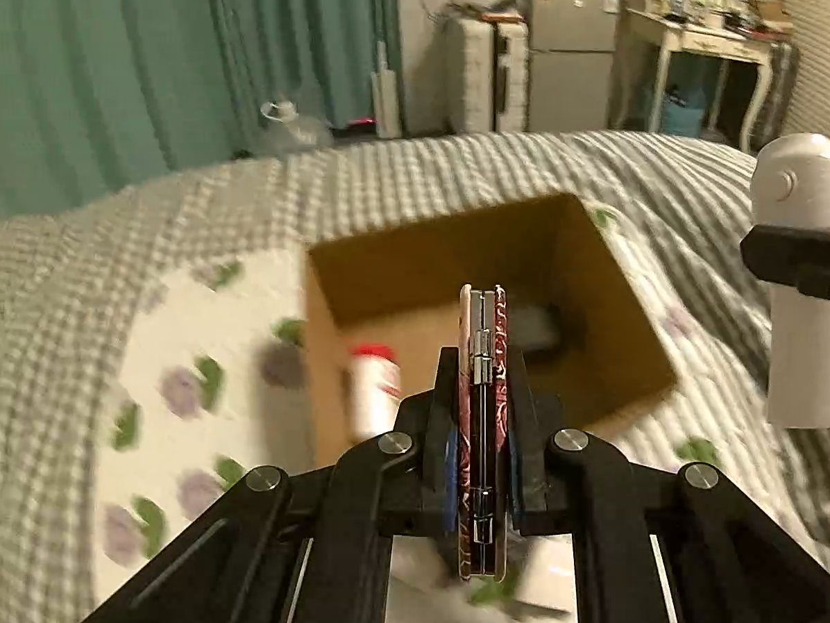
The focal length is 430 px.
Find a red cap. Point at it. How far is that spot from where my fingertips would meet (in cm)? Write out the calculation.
Where the fingertips would meet: pixel (475, 362), depth ≈ 13.1 cm
Red cap: pixel (379, 351), depth ≈ 32.1 cm
Ahead = object depth - fingertip depth = 32.1 - 13.1 = 19.0 cm
Right of the fingertips ≈ -7.5 cm
Down from the fingertips ≈ 4.3 cm
Total distance = √(ahead² + right² + down²) = √(19.0² + (-7.5)² + 4.3²) = 20.9 cm
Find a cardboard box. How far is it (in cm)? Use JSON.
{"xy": [391, 285], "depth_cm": 34.6}
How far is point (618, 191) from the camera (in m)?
0.480
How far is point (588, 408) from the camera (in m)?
0.313
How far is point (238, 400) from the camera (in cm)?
30.1
